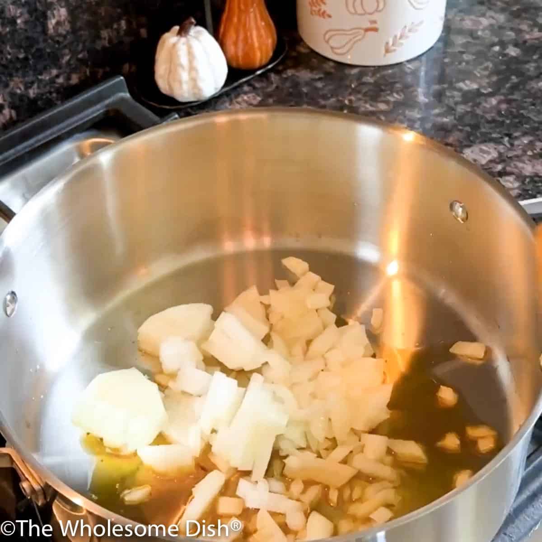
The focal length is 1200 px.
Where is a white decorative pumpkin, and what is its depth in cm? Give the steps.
Position in the image: (189, 63)
Endpoints: (180, 26), (198, 98)
Apparent span = sqrt((198 - 180)^2 + (98 - 26)^2) = 74 px
Real span ≈ 6.9 cm
Distance from the camera = focal length * real span / apparent span = 1200 * 6.9 / 74 = 111.9 cm
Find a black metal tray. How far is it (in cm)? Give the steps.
Position in the image: (170, 103)
Endpoints: (132, 92), (282, 58)
Apparent span = sqrt((282 - 132)^2 + (92 - 58)^2) = 154 px
Real span ≈ 15.1 cm
Distance from the camera = focal length * real span / apparent span = 1200 * 15.1 / 154 = 117.7 cm
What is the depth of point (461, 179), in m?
1.00
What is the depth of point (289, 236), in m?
1.11
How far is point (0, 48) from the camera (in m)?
1.06
